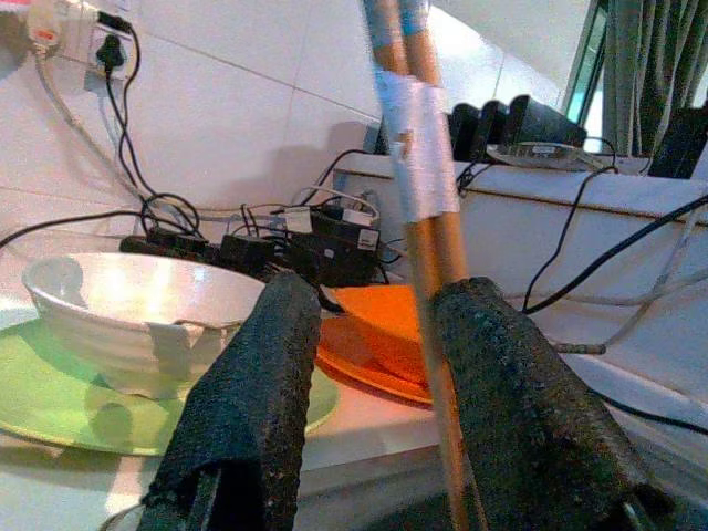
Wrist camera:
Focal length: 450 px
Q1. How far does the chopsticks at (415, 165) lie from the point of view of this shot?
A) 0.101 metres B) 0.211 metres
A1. A

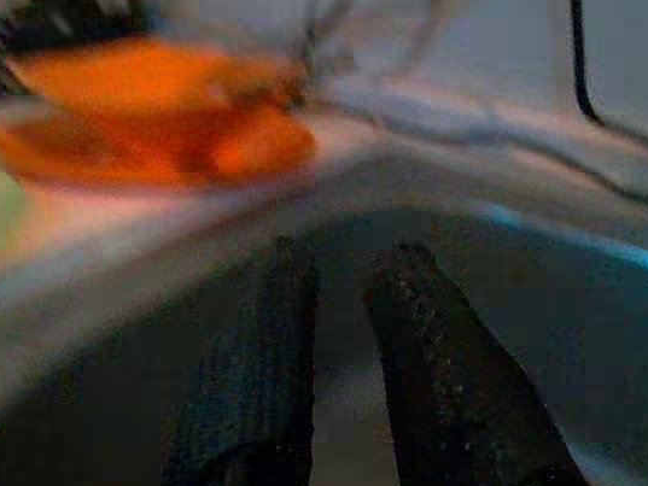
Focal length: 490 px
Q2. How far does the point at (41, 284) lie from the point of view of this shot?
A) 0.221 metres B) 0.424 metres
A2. A

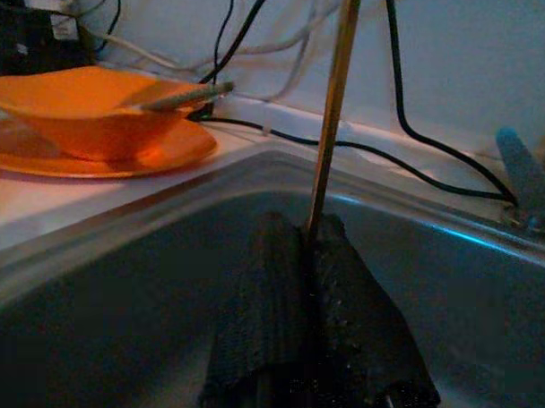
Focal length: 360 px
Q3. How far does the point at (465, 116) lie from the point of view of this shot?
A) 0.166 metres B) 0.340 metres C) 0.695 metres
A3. B

